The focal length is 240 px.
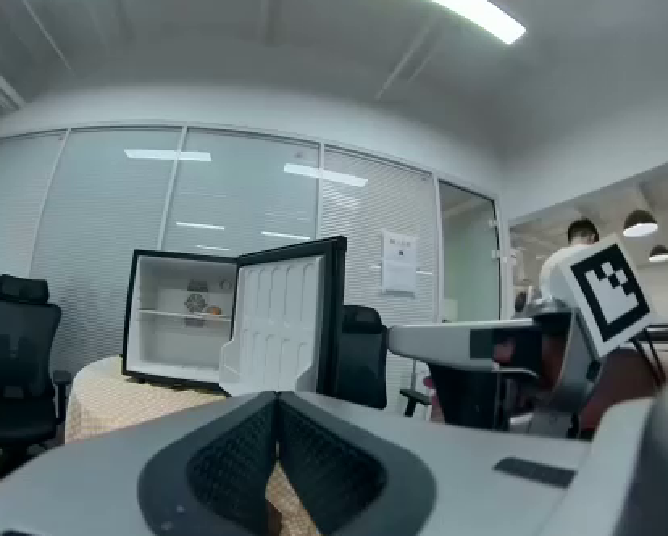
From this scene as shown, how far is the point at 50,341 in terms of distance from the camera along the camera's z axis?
2.428ft

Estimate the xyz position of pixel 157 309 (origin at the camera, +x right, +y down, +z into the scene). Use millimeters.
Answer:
(-731, 176, 836)

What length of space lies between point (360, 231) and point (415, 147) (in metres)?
1.127

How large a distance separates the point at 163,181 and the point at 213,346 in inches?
51.25

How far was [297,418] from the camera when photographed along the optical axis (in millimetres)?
89

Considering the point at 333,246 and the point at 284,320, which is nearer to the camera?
the point at 333,246

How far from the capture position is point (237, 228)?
156.4 cm

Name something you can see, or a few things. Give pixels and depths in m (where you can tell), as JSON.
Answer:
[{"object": "egg", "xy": [213, 310], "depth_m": 0.822}, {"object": "glass wall", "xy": [231, 194]}]

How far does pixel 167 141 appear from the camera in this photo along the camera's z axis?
145.3 cm

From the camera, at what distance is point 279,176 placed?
1736 mm

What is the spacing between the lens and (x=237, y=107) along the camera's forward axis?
5.555ft

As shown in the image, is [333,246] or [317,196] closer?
[333,246]

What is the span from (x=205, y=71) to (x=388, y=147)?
1.787 meters

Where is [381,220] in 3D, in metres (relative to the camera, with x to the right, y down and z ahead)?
(0.389, -0.382, 2.005)

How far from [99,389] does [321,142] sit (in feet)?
6.878

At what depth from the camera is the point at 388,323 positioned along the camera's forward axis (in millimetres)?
1890

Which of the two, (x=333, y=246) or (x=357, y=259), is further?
(x=357, y=259)

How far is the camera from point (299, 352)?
528mm
